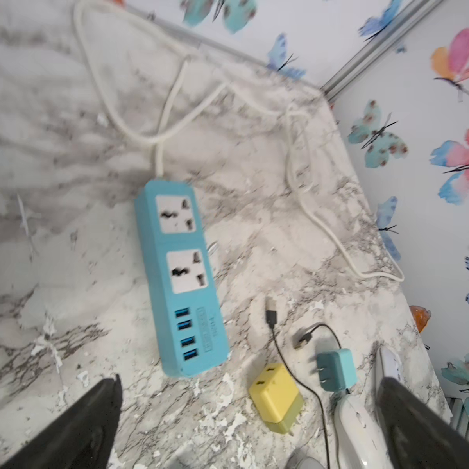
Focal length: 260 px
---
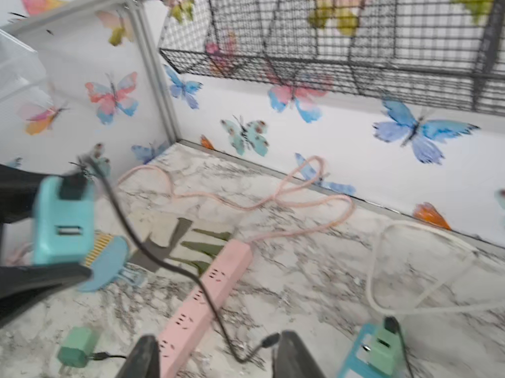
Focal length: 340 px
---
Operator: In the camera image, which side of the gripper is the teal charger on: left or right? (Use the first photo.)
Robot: right
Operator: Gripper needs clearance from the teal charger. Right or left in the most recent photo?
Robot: right
